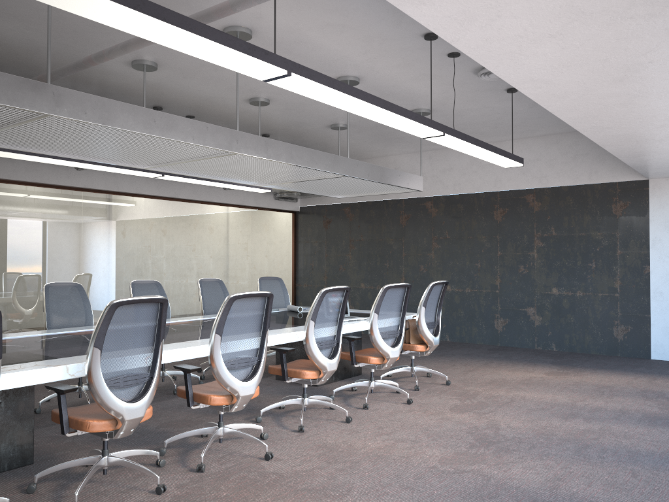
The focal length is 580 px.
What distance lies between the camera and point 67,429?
333cm

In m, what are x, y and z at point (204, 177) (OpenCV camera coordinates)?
(-1.44, -0.81, 6.38)

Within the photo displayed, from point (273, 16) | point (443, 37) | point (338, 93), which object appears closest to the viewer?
point (443, 37)

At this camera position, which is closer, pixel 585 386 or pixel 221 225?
pixel 585 386

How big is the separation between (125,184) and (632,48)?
7.45m

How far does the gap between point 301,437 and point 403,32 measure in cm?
349

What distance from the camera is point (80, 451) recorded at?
164 inches

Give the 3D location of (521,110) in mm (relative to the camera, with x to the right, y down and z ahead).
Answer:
(2435, -1838, 7564)

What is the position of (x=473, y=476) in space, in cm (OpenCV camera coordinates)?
(88, 143, 367)

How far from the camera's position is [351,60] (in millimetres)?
5713

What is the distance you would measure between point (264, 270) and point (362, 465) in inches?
307

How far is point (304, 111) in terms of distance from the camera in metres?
7.63

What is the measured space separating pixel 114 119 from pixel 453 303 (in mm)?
7191

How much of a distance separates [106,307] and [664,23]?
3254 mm

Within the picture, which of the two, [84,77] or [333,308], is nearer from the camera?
[333,308]

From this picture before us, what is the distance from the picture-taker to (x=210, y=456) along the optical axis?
4056 mm

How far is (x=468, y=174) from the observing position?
986 cm

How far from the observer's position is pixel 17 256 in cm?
771

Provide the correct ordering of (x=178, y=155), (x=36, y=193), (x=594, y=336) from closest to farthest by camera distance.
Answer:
(x=178, y=155)
(x=36, y=193)
(x=594, y=336)

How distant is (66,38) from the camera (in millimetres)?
5146

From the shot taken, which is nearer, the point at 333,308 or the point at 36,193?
the point at 333,308

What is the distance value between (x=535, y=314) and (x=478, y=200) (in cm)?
208

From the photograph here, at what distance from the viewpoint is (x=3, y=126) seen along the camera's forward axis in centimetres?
404
